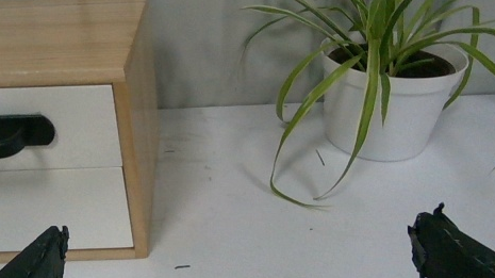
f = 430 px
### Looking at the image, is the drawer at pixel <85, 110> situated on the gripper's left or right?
Going by the photo, left.

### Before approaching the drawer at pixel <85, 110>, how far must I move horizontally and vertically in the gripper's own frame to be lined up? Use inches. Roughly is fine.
Shift 4 in left and 3 in down.

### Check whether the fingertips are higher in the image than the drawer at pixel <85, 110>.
No.

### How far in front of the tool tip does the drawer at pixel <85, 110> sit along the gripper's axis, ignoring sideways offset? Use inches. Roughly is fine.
The drawer at pixel <85, 110> is 9 in ahead.

